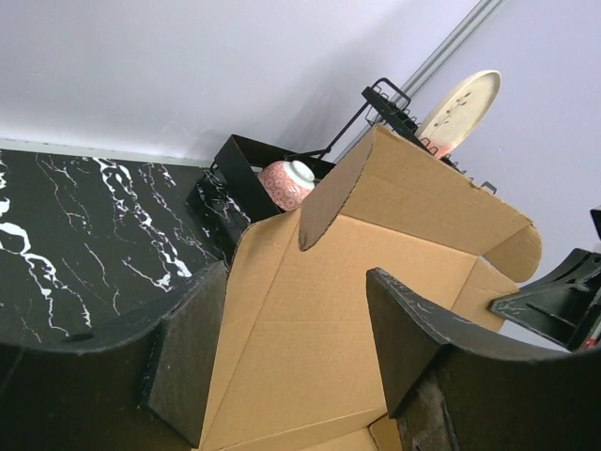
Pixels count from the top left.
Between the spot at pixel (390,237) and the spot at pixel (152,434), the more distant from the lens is the spot at pixel (390,237).
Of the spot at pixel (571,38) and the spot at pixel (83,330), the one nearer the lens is the spot at pixel (83,330).
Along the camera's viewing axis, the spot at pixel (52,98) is 39 cm out.
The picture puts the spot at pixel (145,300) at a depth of 36 cm.
